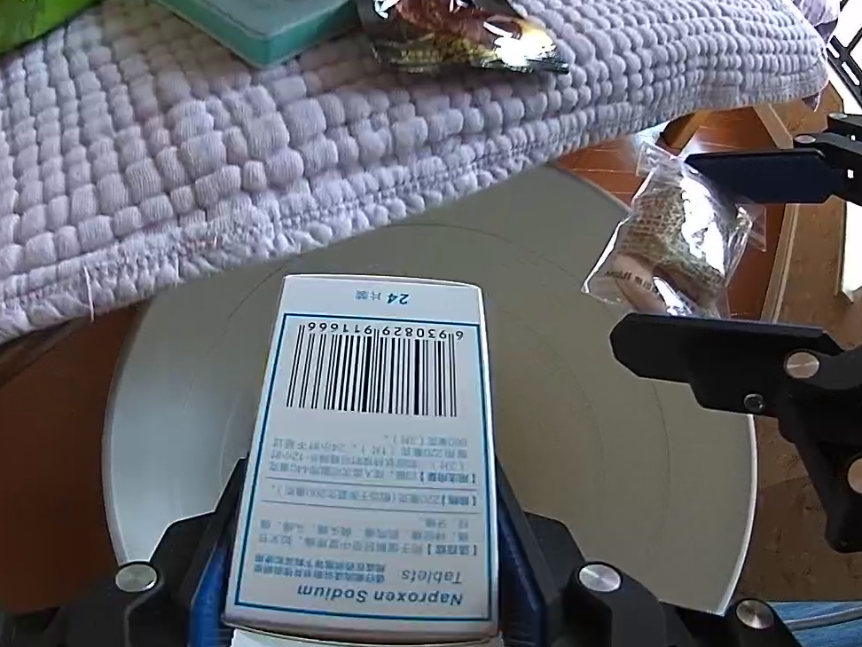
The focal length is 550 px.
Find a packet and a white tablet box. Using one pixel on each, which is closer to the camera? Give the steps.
Packet: pixel (434, 10), depth ≈ 14.9 cm
White tablet box: pixel (365, 526), depth ≈ 8.5 cm
Compare the depths: 8.5 < 14.9
Closer to the camera: white tablet box
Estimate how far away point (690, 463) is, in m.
0.23
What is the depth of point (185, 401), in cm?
21.7
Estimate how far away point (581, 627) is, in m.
0.07
